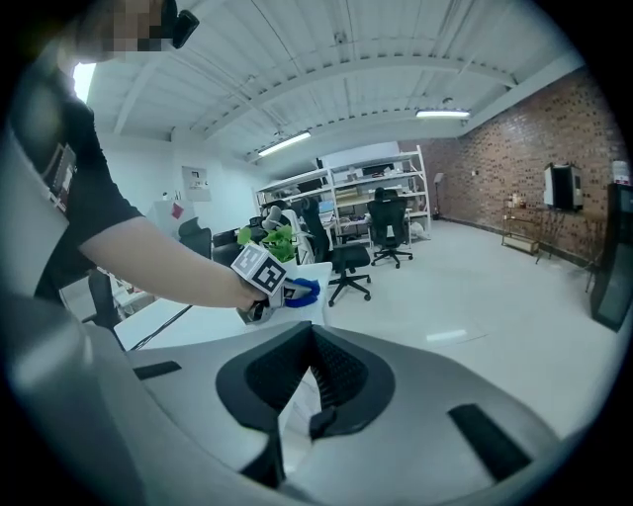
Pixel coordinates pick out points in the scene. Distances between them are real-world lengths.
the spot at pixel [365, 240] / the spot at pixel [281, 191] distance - 274 cm.
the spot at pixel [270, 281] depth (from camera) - 27 cm.
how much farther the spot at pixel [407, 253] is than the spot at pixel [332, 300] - 58 cm.
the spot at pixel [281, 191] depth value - 414 cm.
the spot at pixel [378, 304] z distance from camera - 136 cm.
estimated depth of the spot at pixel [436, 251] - 213 cm.
